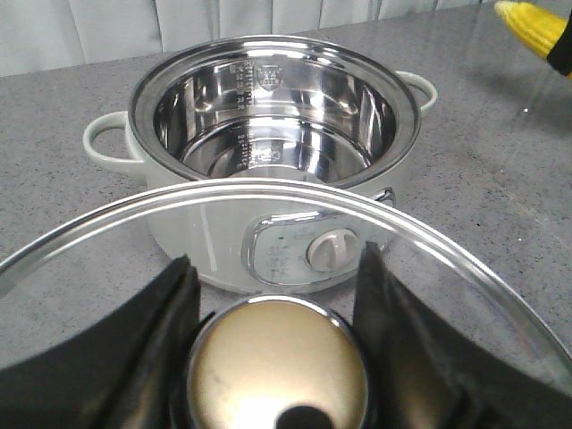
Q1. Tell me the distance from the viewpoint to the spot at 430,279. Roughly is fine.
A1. about 40 centimeters

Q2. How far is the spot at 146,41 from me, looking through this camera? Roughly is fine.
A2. about 68 centimeters

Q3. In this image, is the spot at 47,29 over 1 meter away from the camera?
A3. no

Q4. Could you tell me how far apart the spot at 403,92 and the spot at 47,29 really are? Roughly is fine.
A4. about 51 centimeters

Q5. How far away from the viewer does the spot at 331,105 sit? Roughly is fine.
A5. about 45 centimeters

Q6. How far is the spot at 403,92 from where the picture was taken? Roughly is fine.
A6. about 38 centimeters

